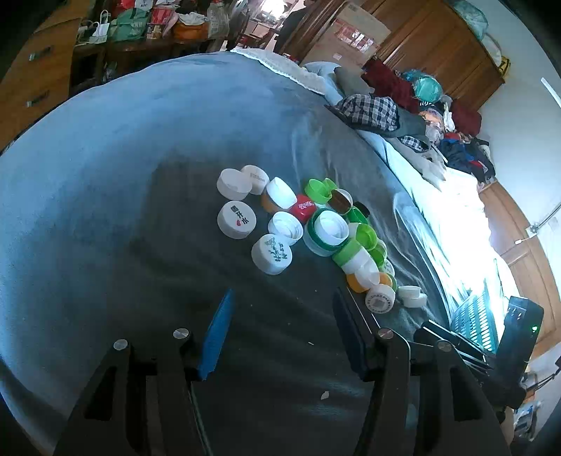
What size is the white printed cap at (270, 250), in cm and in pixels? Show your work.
Physical size ≈ 2.8 cm
Endpoints: (259, 239), (286, 267)
Size in the image = sqrt((286 - 259)^2 + (267 - 239)^2) = 39 px
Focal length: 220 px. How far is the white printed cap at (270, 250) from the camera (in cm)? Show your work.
Distance = focal length * physical size / size in the image = 220 * 2.8 / 39 = 15.8 cm
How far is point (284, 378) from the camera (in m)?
0.112
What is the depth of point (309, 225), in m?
0.191
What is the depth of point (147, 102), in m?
0.188
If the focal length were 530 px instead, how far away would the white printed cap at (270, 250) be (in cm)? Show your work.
Distance = focal length * physical size / size in the image = 530 * 2.8 / 39 = 38.1 cm
